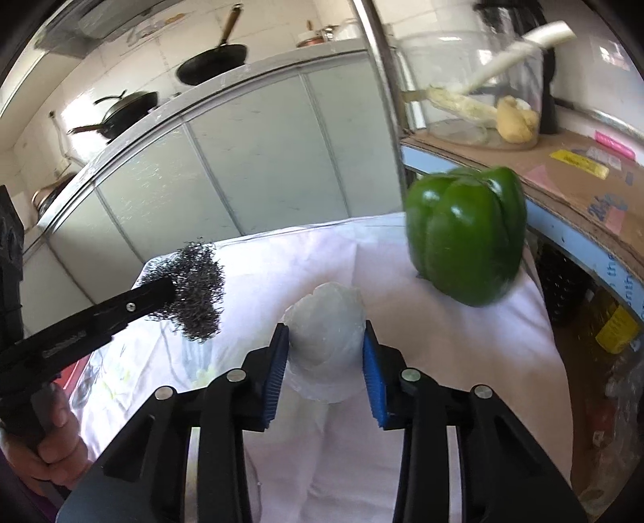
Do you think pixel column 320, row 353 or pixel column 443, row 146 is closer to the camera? pixel column 320, row 353
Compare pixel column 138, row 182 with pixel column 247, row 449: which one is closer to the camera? pixel column 247, row 449
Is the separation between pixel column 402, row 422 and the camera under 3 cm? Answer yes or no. no
